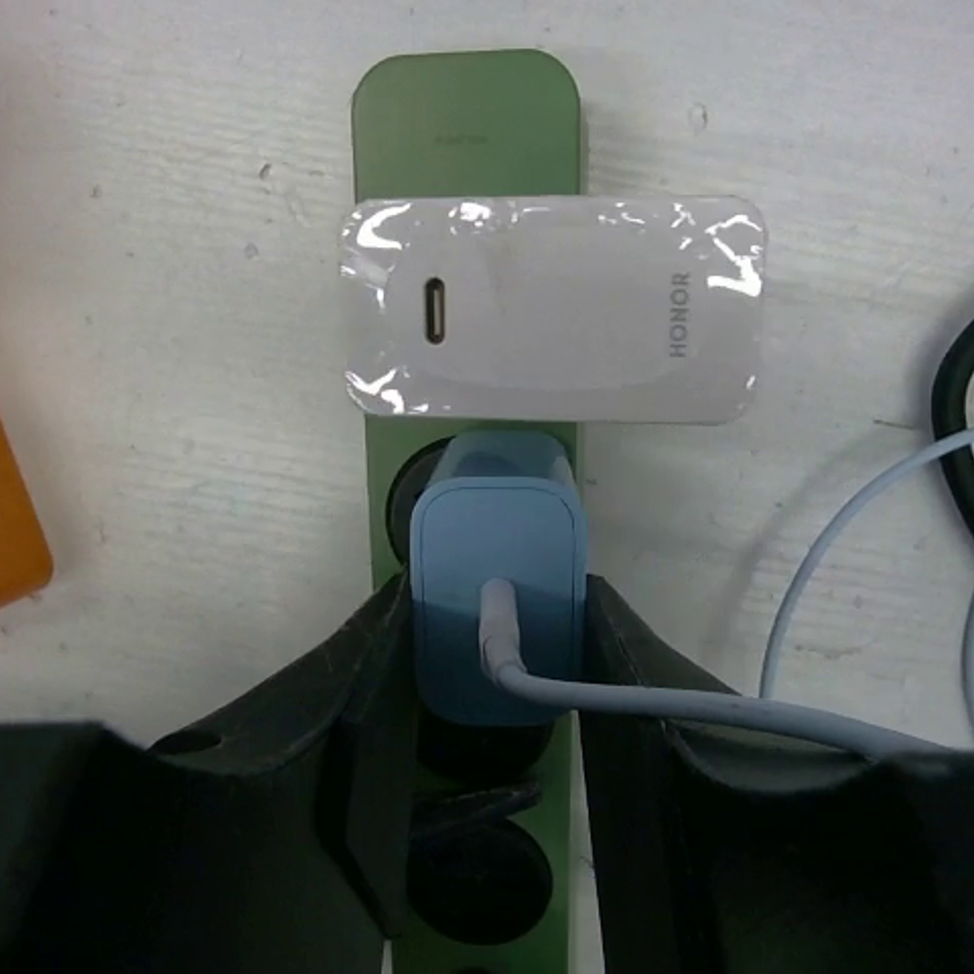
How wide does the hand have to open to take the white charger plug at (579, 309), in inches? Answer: The white charger plug at (579, 309): about 1.1 in.
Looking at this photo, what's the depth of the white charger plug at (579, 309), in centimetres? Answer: Looks like 10.4 cm.
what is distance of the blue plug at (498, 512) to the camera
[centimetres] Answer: 12.3 cm.
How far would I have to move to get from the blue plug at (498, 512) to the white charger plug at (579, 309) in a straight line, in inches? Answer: Approximately 1.4 in.
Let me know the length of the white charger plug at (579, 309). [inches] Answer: It measures roughly 2.1 in.
